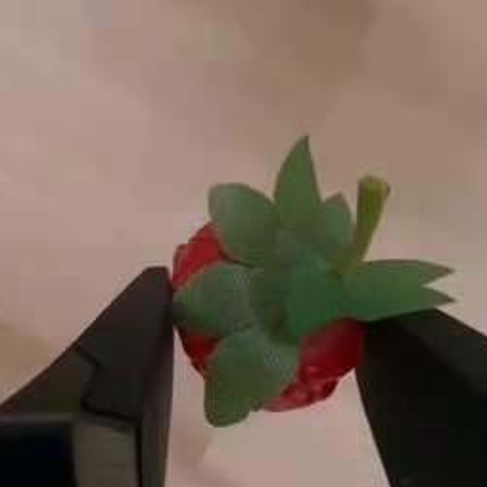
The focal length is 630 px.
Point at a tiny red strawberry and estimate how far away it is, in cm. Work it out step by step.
Location: (273, 323)
Endpoints: (212, 187), (347, 371)
Size in pixels = sqrt((347 - 212)**2 + (371 - 187)**2) = 228 px
True size ~ 3.4 cm
Depth = focal length * true size / size in pixels = 630 * 3.4 / 228 = 9.4 cm
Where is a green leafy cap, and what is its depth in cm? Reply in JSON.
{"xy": [300, 277], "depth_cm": 8.8}
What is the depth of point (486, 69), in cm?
13.9
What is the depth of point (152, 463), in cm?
6.9
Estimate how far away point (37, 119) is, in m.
0.167
